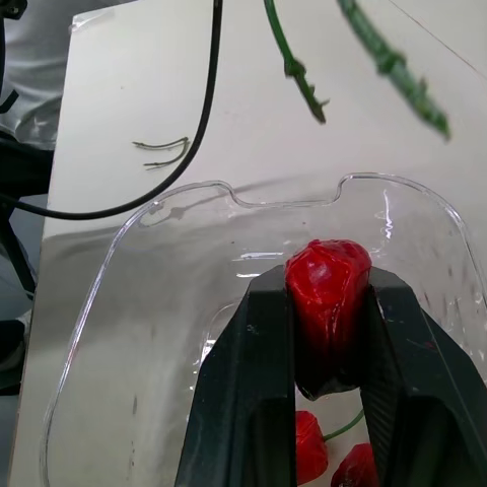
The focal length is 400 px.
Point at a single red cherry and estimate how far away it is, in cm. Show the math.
Position in the image: (326, 286)
Endpoints: (328, 240), (328, 393)
Span in the image = 393 − 240 = 153 px
Actual span ≈ 3.0 cm
Distance from the camera = focal length × actual span / span in the image = 400 × 3.0 / 153 = 7.8 cm
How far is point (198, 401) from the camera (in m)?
0.060
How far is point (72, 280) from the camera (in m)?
0.270
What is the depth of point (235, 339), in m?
0.065
